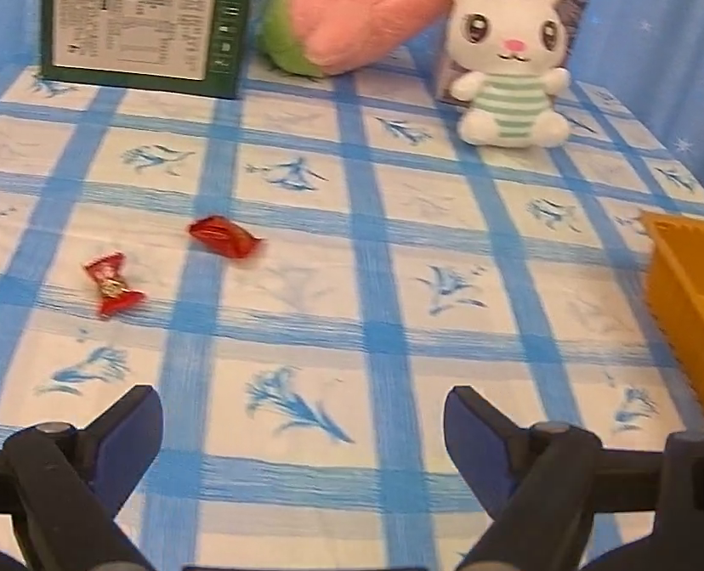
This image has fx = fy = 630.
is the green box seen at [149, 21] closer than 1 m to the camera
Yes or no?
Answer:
yes
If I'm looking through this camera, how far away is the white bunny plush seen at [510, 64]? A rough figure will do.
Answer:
0.58 m
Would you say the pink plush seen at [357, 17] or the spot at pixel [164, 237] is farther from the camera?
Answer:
the pink plush seen at [357, 17]
